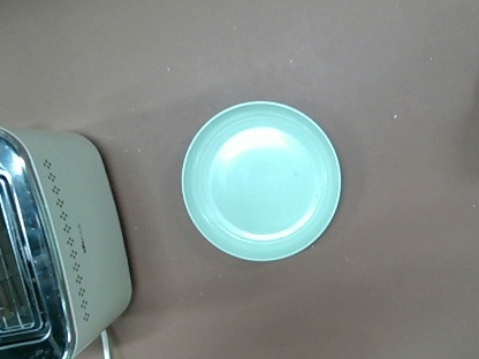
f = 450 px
If this photo were flipped top to bottom, which half would the toaster appear in, right or left? left
If only the right half of the picture were kept, would the toaster be cropped out? yes
